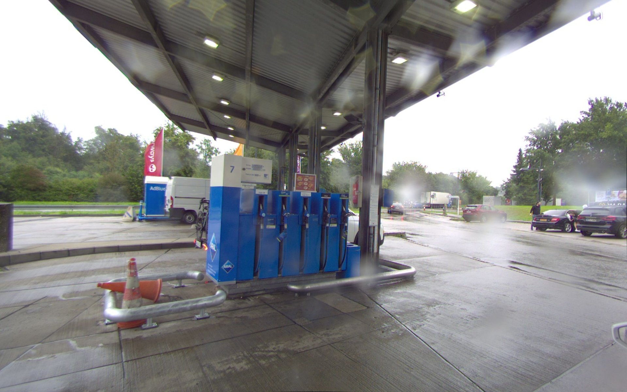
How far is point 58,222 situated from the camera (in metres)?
15.3

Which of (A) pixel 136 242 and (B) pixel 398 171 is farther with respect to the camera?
(B) pixel 398 171

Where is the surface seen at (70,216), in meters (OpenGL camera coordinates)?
(-14.24, -1.02, -18.63)

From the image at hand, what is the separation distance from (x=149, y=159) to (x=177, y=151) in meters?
15.6

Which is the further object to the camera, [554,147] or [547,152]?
[554,147]

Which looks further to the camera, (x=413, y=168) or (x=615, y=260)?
(x=413, y=168)

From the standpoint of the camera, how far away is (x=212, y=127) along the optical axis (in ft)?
68.8

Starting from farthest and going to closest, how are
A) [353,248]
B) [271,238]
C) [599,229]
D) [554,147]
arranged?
1. [554,147]
2. [599,229]
3. [353,248]
4. [271,238]

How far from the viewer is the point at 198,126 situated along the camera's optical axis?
23094 millimetres

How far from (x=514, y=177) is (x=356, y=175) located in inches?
1920

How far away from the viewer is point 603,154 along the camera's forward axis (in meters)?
41.2

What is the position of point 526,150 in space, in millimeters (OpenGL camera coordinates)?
(33082, 7296, -50600)

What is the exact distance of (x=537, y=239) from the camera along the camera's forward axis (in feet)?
67.1

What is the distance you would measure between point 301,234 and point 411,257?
3.91 m

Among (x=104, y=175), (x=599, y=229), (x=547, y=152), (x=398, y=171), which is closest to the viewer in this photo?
(x=599, y=229)

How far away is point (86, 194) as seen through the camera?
37492 mm

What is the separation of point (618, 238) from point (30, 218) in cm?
2917

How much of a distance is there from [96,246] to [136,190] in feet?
118

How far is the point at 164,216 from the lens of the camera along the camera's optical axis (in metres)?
18.8

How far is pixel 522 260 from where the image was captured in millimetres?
8387

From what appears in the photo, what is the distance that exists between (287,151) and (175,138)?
29.1 meters

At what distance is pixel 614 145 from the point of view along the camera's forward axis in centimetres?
4031

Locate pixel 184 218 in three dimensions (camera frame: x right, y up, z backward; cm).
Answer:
(-700, -100, -1710)
